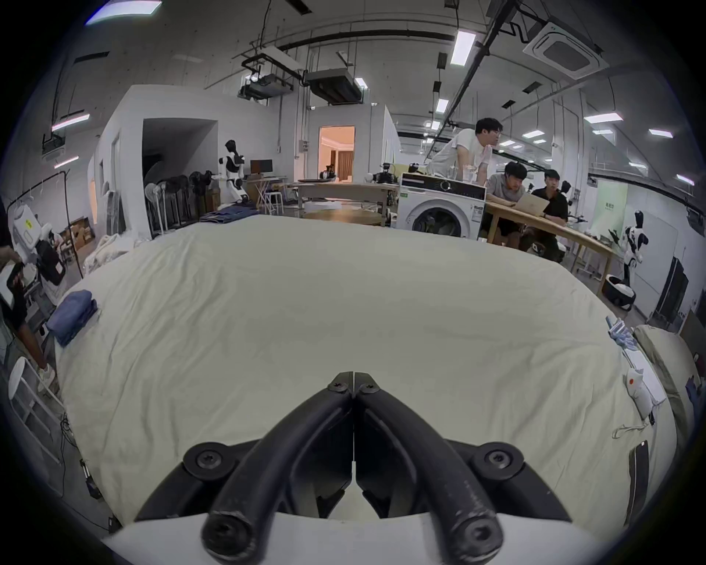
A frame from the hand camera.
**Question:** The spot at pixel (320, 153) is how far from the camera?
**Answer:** Roughly 557.1 centimetres from the viewpoint.

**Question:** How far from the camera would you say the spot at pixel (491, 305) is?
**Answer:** Around 38.0 centimetres.

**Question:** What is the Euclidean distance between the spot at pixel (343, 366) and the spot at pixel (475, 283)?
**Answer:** About 39.6 centimetres apart.

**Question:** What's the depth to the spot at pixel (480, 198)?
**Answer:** 112.7 centimetres, roughly.

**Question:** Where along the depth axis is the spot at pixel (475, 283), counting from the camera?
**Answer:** 46.3 centimetres, roughly.

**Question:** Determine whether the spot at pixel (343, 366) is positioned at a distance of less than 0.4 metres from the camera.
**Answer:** Yes.

